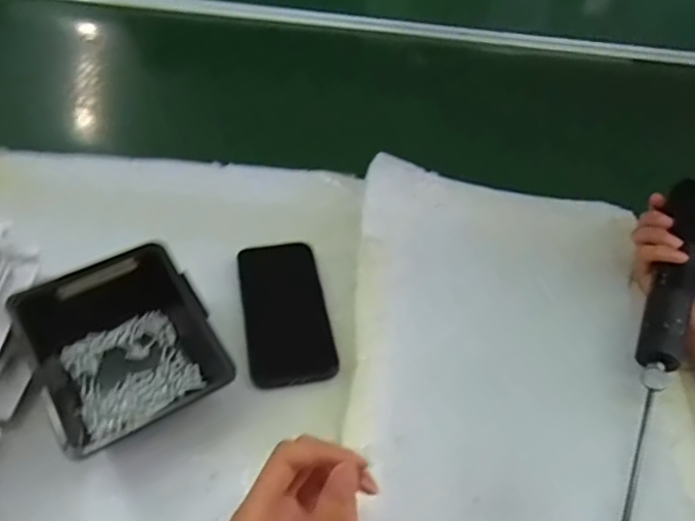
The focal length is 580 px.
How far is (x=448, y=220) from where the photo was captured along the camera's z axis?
24.19 inches

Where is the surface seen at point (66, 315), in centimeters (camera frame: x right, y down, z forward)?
(-22.9, 4.5, 47.4)

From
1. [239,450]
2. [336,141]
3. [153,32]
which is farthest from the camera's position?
[336,141]

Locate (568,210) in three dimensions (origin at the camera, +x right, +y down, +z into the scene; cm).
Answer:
(24.1, -5.5, 63.3)

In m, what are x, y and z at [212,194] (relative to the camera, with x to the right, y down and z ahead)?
(-0.141, -0.069, 0.605)

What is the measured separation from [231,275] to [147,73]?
82.8 centimetres

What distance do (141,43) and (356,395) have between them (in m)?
0.976

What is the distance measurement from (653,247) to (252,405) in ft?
1.244

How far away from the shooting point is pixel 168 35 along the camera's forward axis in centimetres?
114.5

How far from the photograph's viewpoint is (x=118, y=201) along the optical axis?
591 mm

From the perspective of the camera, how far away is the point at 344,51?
1125 mm

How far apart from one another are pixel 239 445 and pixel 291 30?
0.893 metres

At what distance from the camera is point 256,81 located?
1.203 metres

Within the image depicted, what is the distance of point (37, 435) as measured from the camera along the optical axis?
418 millimetres

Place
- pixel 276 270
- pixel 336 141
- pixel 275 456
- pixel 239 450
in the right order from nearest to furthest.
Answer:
pixel 275 456, pixel 239 450, pixel 276 270, pixel 336 141

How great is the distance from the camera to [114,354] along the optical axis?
1.548 ft

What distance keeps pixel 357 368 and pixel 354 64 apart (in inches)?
32.22

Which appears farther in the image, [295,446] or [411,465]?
[411,465]

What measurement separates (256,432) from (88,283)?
6.93 inches

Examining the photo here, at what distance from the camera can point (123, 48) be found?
1168mm

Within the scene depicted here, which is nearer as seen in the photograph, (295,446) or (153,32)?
(295,446)

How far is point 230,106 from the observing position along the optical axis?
1250 mm
